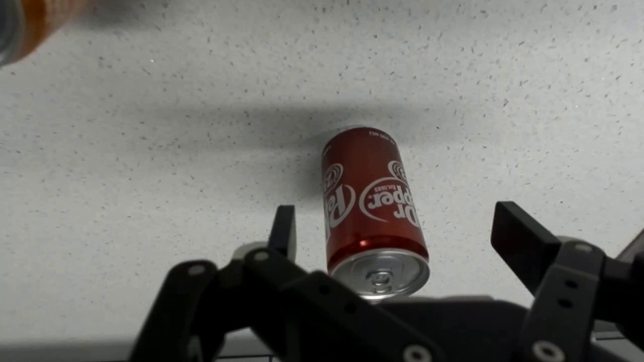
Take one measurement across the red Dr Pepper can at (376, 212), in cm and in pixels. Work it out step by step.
Physical span ~ 5.3 cm
Endpoints: (324, 216), (415, 210)
Apparent span = sqrt((415 - 324)**2 + (216 - 210)**2) = 91 px
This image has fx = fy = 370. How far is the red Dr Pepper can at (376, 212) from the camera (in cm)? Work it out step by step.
Distance from the camera = focal length * physical span / apparent span = 370 * 5.3 / 91 = 21.5 cm
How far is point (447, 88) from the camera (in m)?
0.24
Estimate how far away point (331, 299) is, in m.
0.09
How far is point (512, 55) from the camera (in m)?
0.22
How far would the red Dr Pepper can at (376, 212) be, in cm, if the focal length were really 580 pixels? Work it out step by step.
Distance from the camera = focal length * physical span / apparent span = 580 * 5.3 / 91 = 33.8 cm
